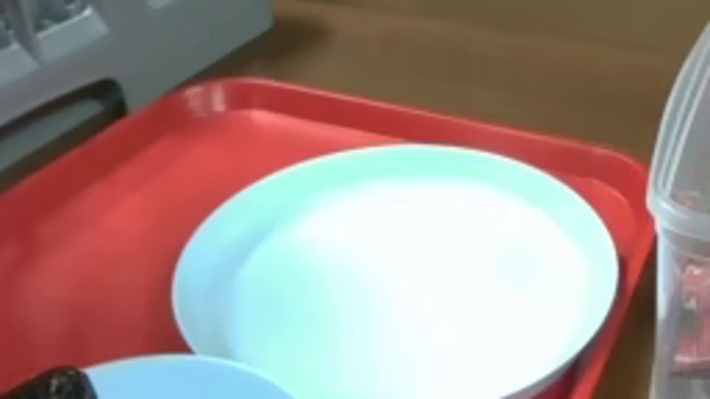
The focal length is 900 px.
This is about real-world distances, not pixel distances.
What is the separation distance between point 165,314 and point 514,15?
1.155ft

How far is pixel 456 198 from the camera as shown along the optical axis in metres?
0.451

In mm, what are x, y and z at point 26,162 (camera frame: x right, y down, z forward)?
(-169, -22, 517)

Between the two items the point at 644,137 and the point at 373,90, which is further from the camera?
the point at 373,90

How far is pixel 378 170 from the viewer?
1.526 ft

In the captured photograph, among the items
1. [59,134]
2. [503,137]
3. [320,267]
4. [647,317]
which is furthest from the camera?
[59,134]

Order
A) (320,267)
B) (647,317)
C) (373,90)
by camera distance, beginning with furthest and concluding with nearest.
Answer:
1. (373,90)
2. (320,267)
3. (647,317)

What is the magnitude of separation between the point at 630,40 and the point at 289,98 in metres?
0.243

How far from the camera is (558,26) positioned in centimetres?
62.7

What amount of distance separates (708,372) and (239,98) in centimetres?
33.8

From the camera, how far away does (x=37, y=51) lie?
50.3 centimetres

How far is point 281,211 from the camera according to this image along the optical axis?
44.7 cm

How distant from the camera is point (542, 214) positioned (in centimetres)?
42.6

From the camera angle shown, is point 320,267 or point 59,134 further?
point 59,134

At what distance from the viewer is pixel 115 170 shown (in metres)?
0.506

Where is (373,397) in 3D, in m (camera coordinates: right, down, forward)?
(0.009, 0.073, 0.350)

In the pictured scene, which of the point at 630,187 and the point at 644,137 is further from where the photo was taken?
the point at 644,137

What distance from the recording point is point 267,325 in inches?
15.36

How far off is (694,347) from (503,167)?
16.8cm

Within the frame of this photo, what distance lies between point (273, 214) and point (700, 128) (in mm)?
205

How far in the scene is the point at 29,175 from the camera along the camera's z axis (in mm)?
478

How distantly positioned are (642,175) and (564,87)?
13.4 centimetres

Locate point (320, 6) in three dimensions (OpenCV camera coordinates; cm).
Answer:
(-2.5, -15.0, 70.4)
